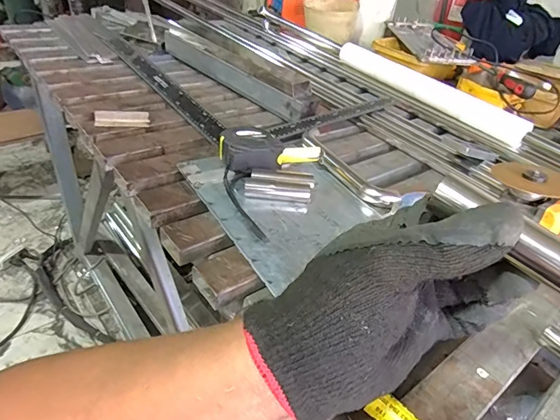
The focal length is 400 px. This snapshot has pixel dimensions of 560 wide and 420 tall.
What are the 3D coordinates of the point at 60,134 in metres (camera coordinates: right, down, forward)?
(-0.644, -0.221, 1.202)

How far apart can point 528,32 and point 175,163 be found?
95.8 centimetres

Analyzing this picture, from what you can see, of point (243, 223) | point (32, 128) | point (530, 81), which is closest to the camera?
point (243, 223)

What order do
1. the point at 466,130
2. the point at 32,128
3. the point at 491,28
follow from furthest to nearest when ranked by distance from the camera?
1. the point at 32,128
2. the point at 491,28
3. the point at 466,130

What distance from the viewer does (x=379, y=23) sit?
3.734 feet

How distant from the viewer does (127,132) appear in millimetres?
652

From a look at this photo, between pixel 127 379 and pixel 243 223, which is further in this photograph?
pixel 243 223

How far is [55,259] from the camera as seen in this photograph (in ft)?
5.052

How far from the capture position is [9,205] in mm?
1781

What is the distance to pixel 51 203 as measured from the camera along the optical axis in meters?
1.809

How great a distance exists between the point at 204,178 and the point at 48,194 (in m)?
1.583

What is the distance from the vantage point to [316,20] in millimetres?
1133

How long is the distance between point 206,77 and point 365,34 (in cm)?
55.1

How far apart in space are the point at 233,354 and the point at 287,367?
0.033m

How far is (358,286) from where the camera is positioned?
7.71 inches

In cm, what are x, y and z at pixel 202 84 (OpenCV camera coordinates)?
(-16.4, -26.9, 86.6)

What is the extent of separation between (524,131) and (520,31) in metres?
0.448

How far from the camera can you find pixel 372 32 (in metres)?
1.163

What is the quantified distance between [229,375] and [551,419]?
29.1cm

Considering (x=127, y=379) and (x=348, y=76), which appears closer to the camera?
(x=127, y=379)

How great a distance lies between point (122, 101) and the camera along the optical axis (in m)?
0.752

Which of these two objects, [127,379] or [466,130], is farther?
[466,130]

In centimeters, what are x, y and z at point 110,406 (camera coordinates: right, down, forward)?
(-10.0, 11.6, 24.0)
